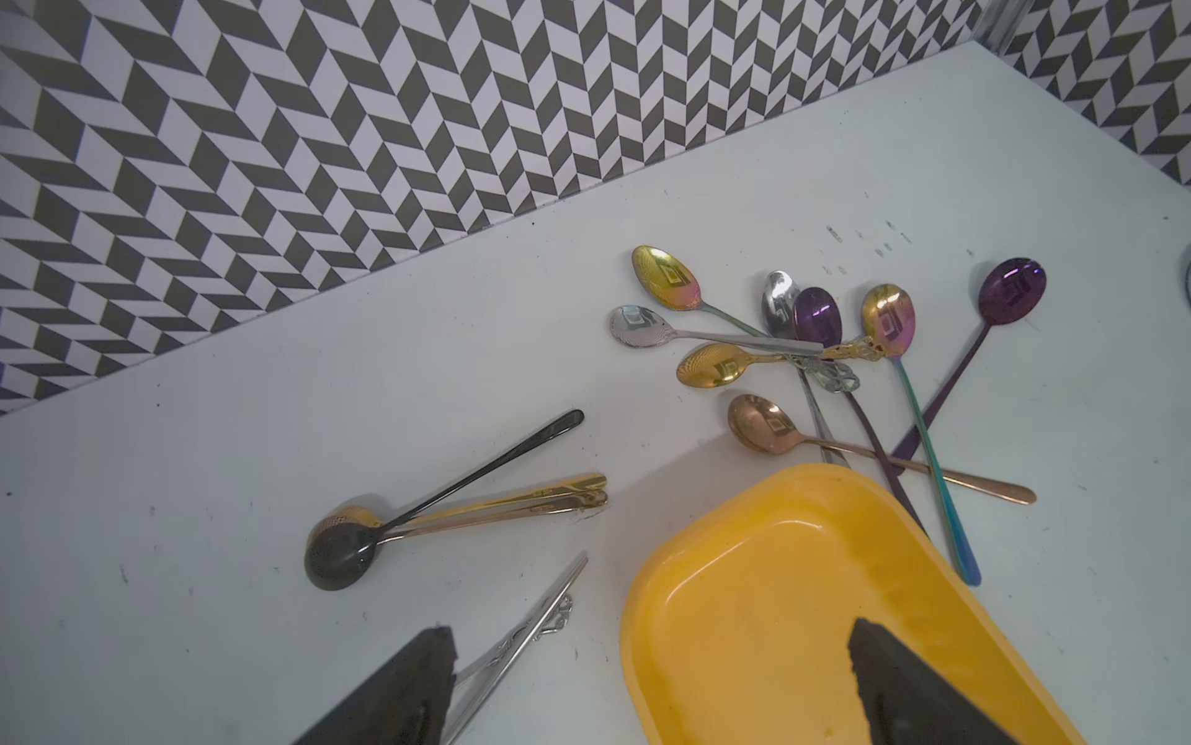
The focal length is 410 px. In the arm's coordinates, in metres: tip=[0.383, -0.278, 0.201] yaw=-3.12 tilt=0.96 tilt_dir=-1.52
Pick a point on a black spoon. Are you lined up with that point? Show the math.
Black spoon: pixel (445, 492)
Spot straight below the gripper: (639, 631)
Error right in the picture ≈ -0.142 m
Error up in the picture ≈ 0.084 m
Picture right, in the arm's axes = (cos(yaw), sin(yaw)) = (cos(-3.12), sin(-3.12)) = (-1.000, -0.022)
Picture up, in the arm's axes = (-sin(yaw), cos(yaw)) = (0.022, -1.000)
Move = error right × picture right + error up × picture up = -0.142 × (-1.000, -0.022) + 0.084 × (0.022, -1.000) = (0.144, -0.081) m
Goal = tip + move = (0.383, -0.278) + (0.144, -0.081) = (0.527, -0.359) m
Distance to move = √(0.144² + (-0.081)²) = 0.165 m
Lined up (within 0.02 m)? 0.165 ≥ 0.02, so no
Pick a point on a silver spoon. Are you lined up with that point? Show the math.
Silver spoon: pixel (534, 623)
Spot straight below the gripper: (639, 631)
Error right in the picture ≈ -0.068 m
Error up in the picture ≈ 0.004 m
Picture right, in the arm's axes = (cos(yaw), sin(yaw)) = (cos(-3.12), sin(-3.12)) = (-1.000, -0.022)
Picture up, in the arm's axes = (-sin(yaw), cos(yaw)) = (0.022, -1.000)
Move = error right × picture right + error up × picture up = -0.068 × (-1.000, -0.022) + 0.004 × (0.022, -1.000) = (0.068, -0.003) m
Goal = tip + move = (0.383, -0.278) + (0.068, -0.003) = (0.451, -0.281) m
Distance to move = √(0.068² + (-0.003)²) = 0.068 m
Lined up (within 0.02 m)? 0.068 ≥ 0.02, so no
